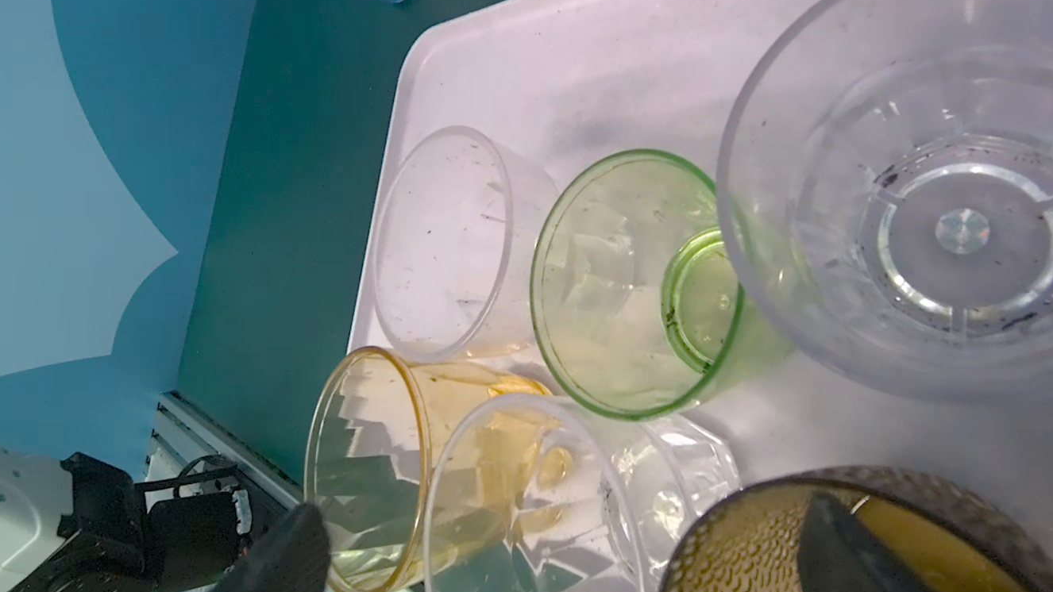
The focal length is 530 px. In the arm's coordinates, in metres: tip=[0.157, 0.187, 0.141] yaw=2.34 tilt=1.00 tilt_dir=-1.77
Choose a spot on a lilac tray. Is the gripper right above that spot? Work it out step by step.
Lilac tray: pixel (608, 32)
Spot straight below the gripper: (789, 458)
Offset right in the image: about -0.066 m
Offset up in the image: about 0.193 m
Image right, in the arm's axes = (cos(yaw), sin(yaw)) = (cos(2.34), sin(2.34)) = (-0.696, 0.718)
Image up, in the arm's axes = (-sin(yaw), cos(yaw)) = (-0.718, -0.696)
Move = offset right * image right + offset up * image up = -0.066 * (-0.696, 0.718) + 0.193 * (-0.718, -0.696) = (-0.093, -0.182) m
Target = tip + move = (0.157, 0.187) + (-0.093, -0.182) = (0.064, 0.005) m
Length of the move = sqrt((-0.093)^2 + (-0.182)^2) = 0.204 m
Lined up (within 0.02 m)? 0.204 >= 0.02, so no
